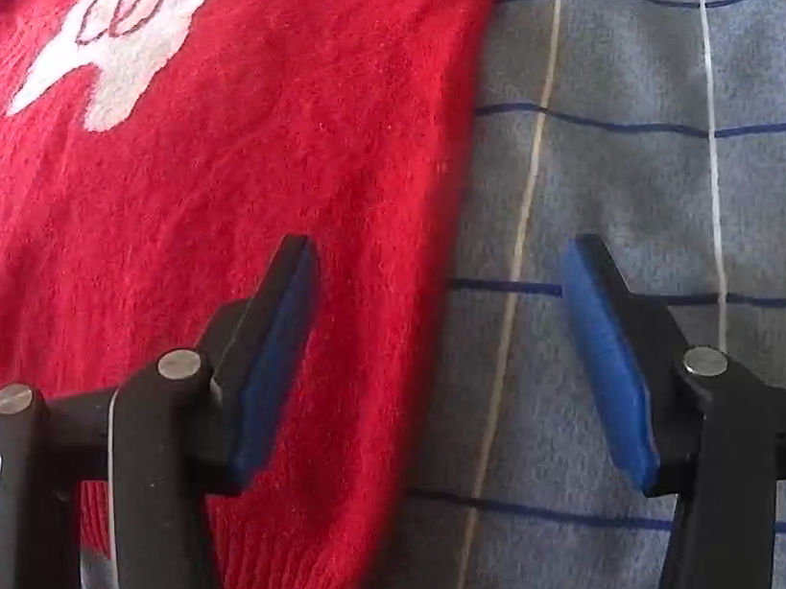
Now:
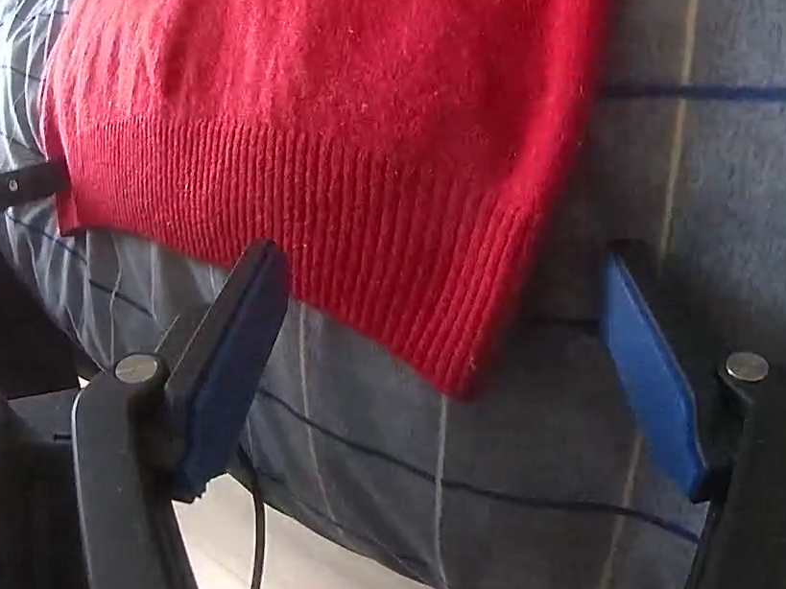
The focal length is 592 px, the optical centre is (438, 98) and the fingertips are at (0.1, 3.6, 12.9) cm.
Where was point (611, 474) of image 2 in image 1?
out of view
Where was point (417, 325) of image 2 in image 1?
out of view
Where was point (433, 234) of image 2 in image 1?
[262, 570]
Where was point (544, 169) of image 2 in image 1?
[356, 553]
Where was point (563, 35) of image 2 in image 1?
[370, 456]
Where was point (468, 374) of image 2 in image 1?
out of view
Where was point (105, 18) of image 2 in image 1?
out of view
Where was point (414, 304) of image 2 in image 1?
out of view
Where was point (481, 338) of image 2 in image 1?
out of view
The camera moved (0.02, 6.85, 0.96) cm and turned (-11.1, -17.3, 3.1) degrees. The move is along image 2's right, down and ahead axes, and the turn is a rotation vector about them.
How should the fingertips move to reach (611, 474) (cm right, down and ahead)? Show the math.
In image 1: out of view, so can't triangulate
Depth ~ 11.3 cm
Right of the camera ~ 4.0 cm
Down from the camera ~ 8.7 cm
Offset = (right, down, depth) - fingertips = (4.0, 8.7, 11.3) - (0.1, 3.6, 12.9) = (3.9, 5.1, -1.6) cm
Between the fingers? no
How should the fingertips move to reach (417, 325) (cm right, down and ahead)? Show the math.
In image 1: out of view, so can't triangulate
Depth ~ 13.1 cm
Right of the camera ~ -0.5 cm
Down from the camera ~ 5.3 cm
Offset = (right, down, depth) - fingertips = (-0.5, 5.3, 13.1) - (0.1, 3.6, 12.9) = (-0.6, 1.7, 0.2) cm
Between the fingers? maybe
